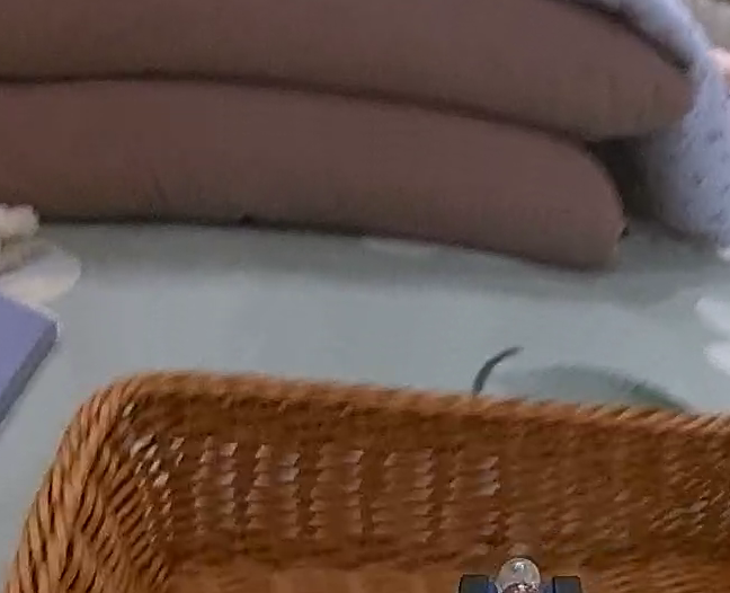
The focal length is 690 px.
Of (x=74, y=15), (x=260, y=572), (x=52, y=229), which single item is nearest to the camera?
(x=260, y=572)

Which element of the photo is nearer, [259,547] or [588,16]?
[259,547]

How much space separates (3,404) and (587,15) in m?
0.475

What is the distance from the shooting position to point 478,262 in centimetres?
52.9

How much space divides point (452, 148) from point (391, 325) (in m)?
0.161

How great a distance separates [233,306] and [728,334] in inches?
14.54

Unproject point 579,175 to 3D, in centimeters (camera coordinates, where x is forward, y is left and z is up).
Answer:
(53.7, -16.8, 10.1)

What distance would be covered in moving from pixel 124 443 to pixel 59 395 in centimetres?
12.6

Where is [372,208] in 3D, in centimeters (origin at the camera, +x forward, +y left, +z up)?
(51.2, -0.4, 6.5)

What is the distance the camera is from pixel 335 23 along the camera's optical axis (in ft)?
1.516

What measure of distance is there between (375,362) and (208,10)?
10.57 inches

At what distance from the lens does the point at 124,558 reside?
0.195 m

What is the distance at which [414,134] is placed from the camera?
0.502m

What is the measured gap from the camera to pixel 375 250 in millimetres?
517

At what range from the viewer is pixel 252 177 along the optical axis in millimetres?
488

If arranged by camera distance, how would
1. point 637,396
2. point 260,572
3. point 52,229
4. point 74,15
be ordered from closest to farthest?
point 260,572, point 637,396, point 74,15, point 52,229

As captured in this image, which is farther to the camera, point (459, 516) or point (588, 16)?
point (588, 16)

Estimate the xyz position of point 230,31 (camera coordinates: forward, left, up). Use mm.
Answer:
(452, 99, 183)

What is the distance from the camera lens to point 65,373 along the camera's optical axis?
1.084 feet

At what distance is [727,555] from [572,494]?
8.1 cm

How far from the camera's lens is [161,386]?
0.737 ft

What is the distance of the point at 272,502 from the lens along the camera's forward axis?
9.07 inches
